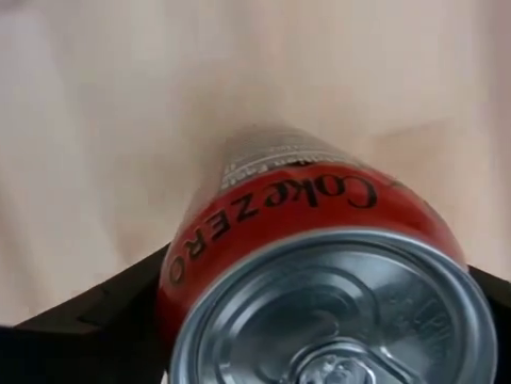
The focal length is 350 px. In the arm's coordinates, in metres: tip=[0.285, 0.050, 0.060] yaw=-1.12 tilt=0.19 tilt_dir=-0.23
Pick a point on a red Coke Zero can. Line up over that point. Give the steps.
Red Coke Zero can: at (320, 278)
Spot straight below the gripper: (299, 252)
Gap right in the image ≈ -0.006 m, ignoring height (the point only appears right of the landing spot because of the viewpoint)
Gap up in the image ≈ 0.012 m, ignoring height (the point only appears below the landing spot because of the viewpoint)
Image right, in the arm's axes = (cos(yaw), sin(yaw)) = (cos(-1.12), sin(-1.12)) = (0.436, -0.900)
Image up, in the arm's axes = (-sin(yaw), cos(yaw)) = (0.900, 0.436)
Move = gap right × image right + gap up × image up = -0.006 × (0.436, -0.900) + 0.012 × (0.900, 0.436) = (0.008, 0.011) m
Goal = tip + move = (0.285, 0.050) + (0.008, 0.011) = (0.293, 0.061) m
Length of the move = √(0.008² + 0.011²) = 0.014 m
Already lined up (within 0.02 m)? 0.014 < 0.02, so yes
